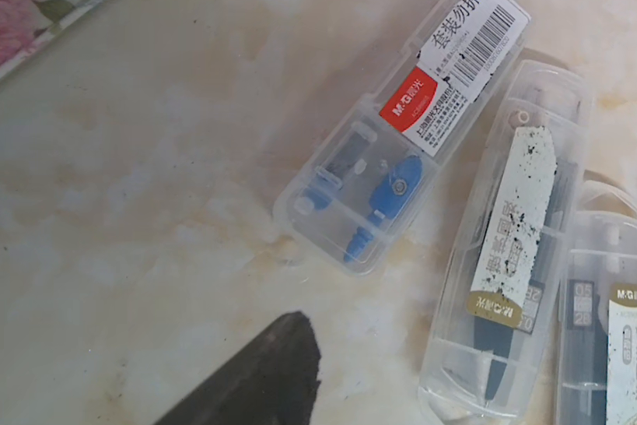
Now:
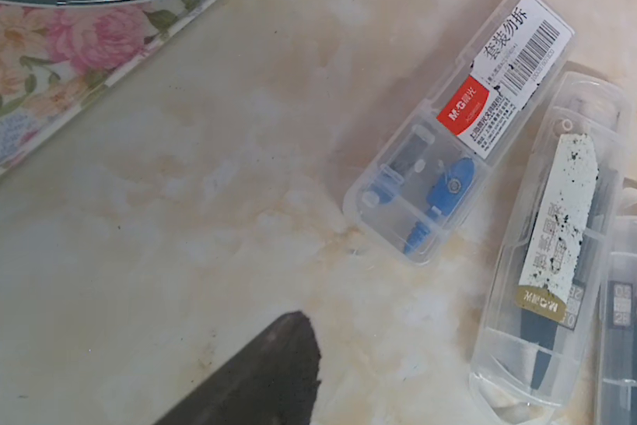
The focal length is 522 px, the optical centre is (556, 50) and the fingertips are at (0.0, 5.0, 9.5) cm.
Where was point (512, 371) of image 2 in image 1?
[465, 382]
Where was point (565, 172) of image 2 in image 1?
[521, 167]
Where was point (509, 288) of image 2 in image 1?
[460, 293]
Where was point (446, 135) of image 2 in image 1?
[390, 132]
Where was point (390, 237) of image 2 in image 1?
[327, 245]
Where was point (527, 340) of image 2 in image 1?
[480, 349]
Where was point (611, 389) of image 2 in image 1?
[571, 394]
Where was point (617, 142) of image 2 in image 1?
[576, 133]
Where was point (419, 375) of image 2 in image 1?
[362, 392]
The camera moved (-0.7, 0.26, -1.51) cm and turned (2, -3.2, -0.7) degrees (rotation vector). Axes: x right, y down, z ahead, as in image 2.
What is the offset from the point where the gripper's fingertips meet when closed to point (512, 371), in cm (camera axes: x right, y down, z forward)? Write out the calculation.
Same point in image 1: (465, 382)
Lens distortion: small
Corrected for the turn = (465, 382) rotated by (-2, 3.2, 0.7) degrees = (489, 404)
Disparity in y = 404 - 371 = 33 px
Pixels from centre = 404 - 50 = 354 px
Depth = (focal length * move down - pixels from centre * move ahead) / disparity = (522 * 0.26 - 354 * (-1.51)) / 33 = (135.72 - (-534.54)) / 33 = 670.26 / 33 = 20.3 cm
Right of the camera ≈ -1.7 cm
Down from the camera ≈ 11.7 cm
Offset = (right, down, depth) - fingertips = (-1.7, 11.7, 20.3) - (0.0, 5.0, 9.5) = (-1.7, 6.7, 10.8) cm
Is that point where the fingertips would close? no
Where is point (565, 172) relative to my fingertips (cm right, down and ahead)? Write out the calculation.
Same point in image 1: (521, 167)
Lens distortion: small
Corrected for the turn = (521, 167) rotated by (-2, 3.2, 0.7) degrees = (548, 186)
Disparity in x = 548 - 565 = -17 px
Pixels from centre = 548 - 556 = -8 px
Depth = (focal length * move right - pixels from centre * move ahead) / disparity = (522 * (-0.7) - (-8) * (-1.51)) / (-17) = (-365.4 - 12.08) / (-17) = -377.48 / (-17) = 22.2 cm
Right of the camera ≈ 0.4 cm
Down from the camera ≈ 4.8 cm
Offset = (right, down, depth) - fingertips = (0.4, 4.8, 22.2) - (0.0, 5.0, 9.5) = (0.4, -0.2, 12.7) cm
Is that point where the fingertips would close? no
